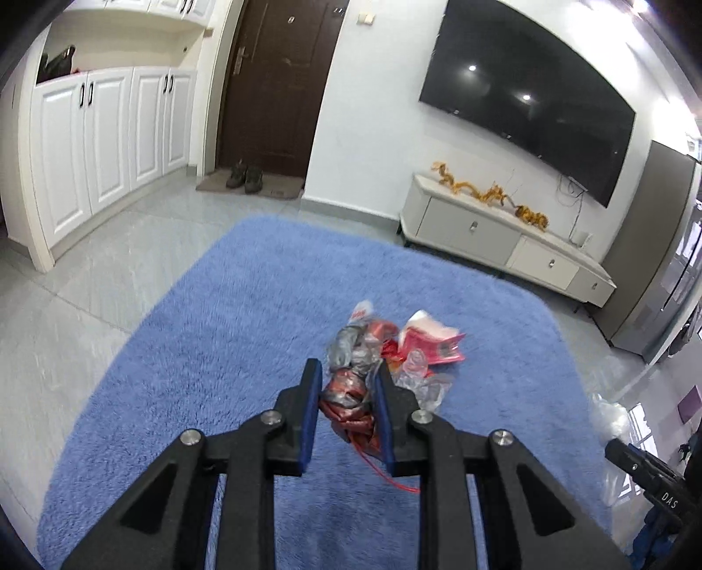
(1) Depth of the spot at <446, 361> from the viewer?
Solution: 24.7 cm
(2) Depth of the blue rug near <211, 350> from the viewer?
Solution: 22.1 cm
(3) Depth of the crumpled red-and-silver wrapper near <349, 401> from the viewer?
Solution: 9.8 cm
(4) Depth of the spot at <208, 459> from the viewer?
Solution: 6.0 cm
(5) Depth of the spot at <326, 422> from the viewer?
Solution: 19.7 cm
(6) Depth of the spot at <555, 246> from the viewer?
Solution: 125.4 cm
